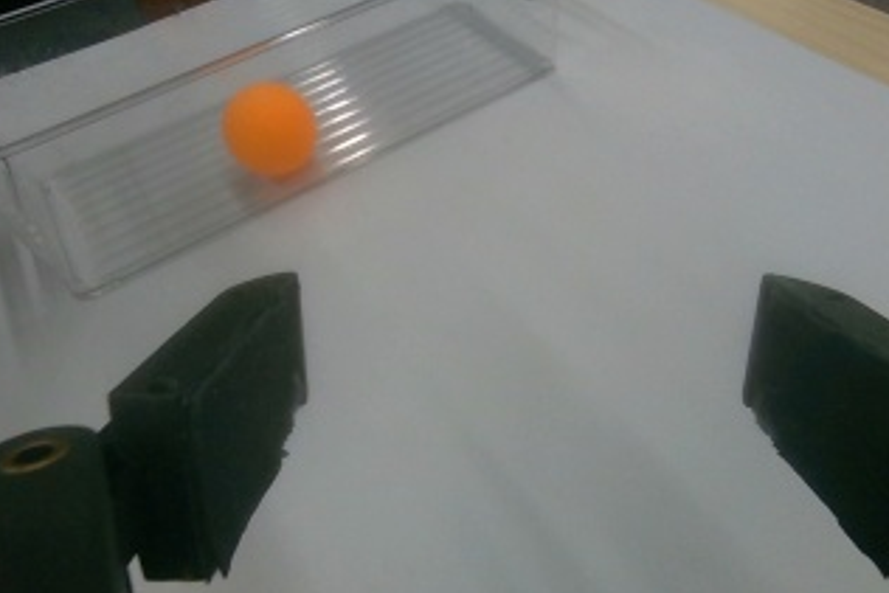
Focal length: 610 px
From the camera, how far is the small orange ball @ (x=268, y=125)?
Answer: Around 24.9 centimeters.
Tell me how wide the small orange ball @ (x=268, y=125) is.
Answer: Looks like 3.7 centimeters.
